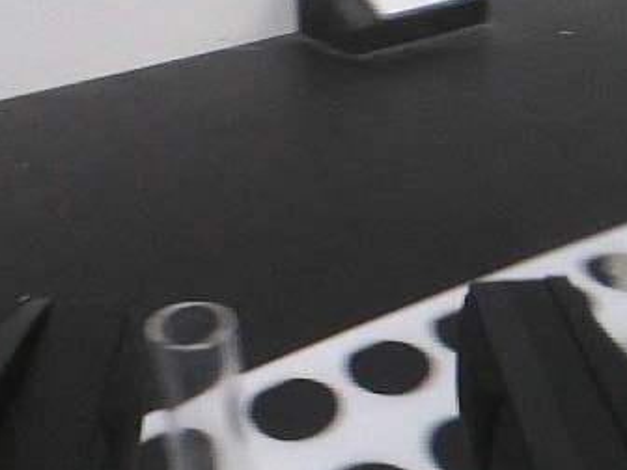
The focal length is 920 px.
Find how much deeper the spot at x=88, y=49 is than the spot at x=491, y=252 in this image. Use m.
0.229
Tell me if the spot at x=445, y=349 is beyond 0.4 m from the camera. Write 1 for yes and 0 for no.
0
The spot at x=445, y=349 from the spot at x=467, y=38, distance? Use m.
0.554
Let me know whether the spot at x=467, y=38 is farther from the camera than 1 m. Write 1 for yes and 0 for no.
0
depth of the spot at x=133, y=133
Use m.
0.630
please estimate depth for the spot at x=417, y=433
Use m.
0.233
Say the depth of the spot at x=605, y=241. Use m.
0.302
